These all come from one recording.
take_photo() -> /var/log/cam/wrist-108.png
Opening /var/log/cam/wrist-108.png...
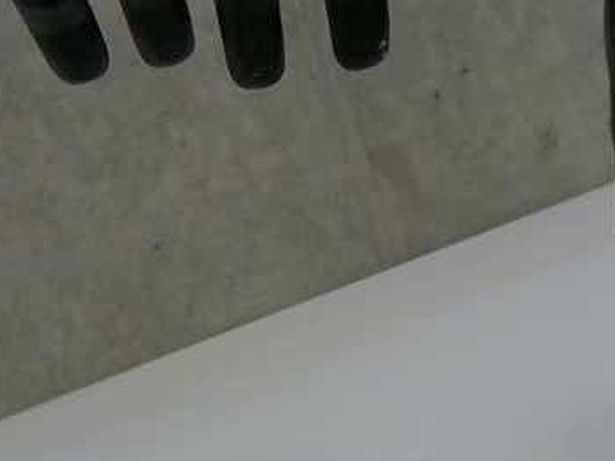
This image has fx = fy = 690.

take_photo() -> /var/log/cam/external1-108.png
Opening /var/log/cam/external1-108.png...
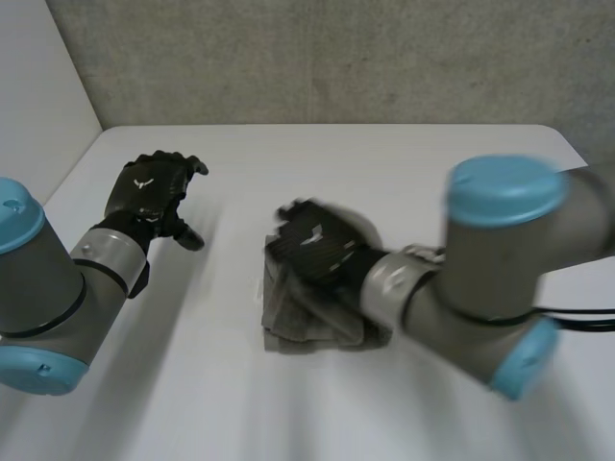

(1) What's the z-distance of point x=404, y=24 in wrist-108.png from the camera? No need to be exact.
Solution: It's 69 centimetres away.
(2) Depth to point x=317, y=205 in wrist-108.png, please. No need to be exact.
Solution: Roughly 68 centimetres.
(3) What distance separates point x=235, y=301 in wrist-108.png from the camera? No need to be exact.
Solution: I'd say 67 centimetres.
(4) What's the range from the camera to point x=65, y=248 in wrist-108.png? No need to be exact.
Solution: The depth is 63 centimetres.
